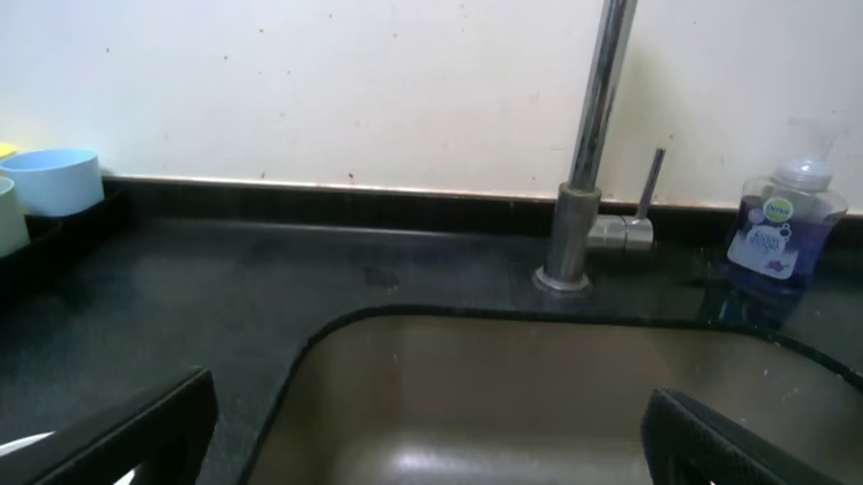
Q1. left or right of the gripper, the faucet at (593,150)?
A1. right

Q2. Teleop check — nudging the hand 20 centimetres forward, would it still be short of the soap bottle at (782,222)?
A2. yes

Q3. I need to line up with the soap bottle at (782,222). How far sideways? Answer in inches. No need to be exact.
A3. 12 to the right

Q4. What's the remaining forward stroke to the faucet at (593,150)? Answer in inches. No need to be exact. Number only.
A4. 11

